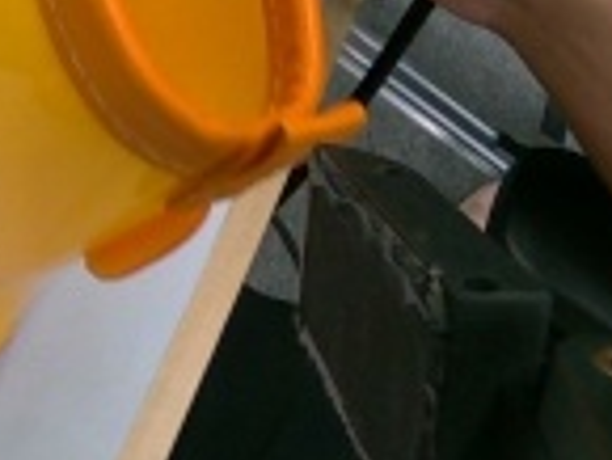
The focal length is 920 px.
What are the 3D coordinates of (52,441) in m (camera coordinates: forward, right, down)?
(0.290, -0.082, 0.069)

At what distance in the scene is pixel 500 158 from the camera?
4.972 ft

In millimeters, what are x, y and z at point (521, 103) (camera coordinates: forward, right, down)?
(1606, 333, -205)

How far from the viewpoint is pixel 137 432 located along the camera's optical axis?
0.316 m

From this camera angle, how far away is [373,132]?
138.4cm

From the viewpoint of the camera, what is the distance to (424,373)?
8.7 cm

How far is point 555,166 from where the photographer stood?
0.500 m

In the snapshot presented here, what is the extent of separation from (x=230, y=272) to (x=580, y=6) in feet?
0.587

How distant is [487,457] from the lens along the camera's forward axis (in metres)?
0.089

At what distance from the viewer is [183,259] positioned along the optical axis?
346 mm

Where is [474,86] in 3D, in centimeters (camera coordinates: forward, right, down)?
(155.3, 25.4, -22.7)

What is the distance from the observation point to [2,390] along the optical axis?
286 mm

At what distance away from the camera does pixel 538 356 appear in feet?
0.279
